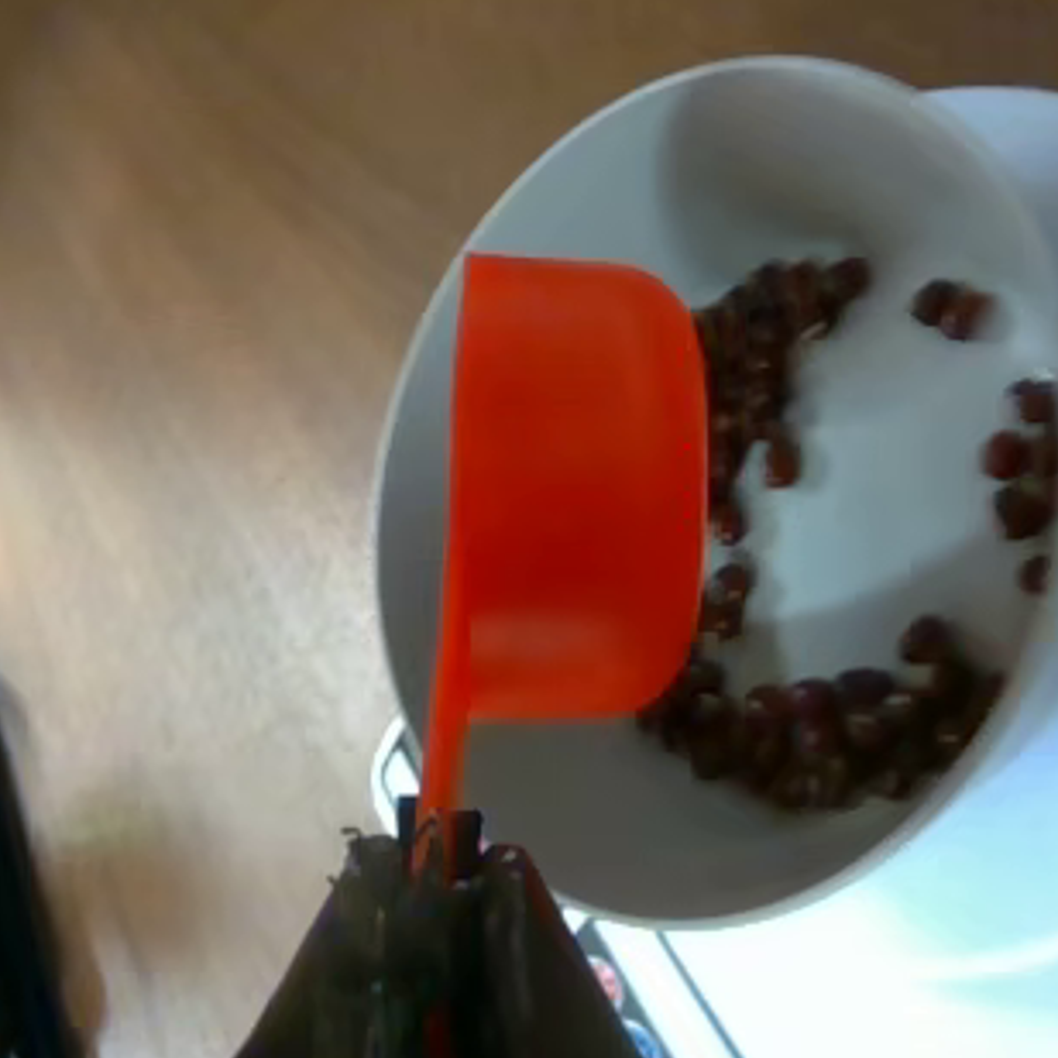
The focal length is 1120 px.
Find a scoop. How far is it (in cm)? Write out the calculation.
Pixel: (582, 383)
Edges: (557, 719), (594, 261)
Size in pixels = √((594 − 557)² + (719 − 261)²) = 459 px
Physical size ≈ 5.0 cm
Distance = focal length × physical size / size in pixels = 1120 × 5.0 / 459 = 12.2 cm
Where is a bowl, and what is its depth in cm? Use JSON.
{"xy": [771, 159], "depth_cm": 17.3}
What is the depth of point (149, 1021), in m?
0.398
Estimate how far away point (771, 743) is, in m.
0.178
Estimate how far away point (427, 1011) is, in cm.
6.5
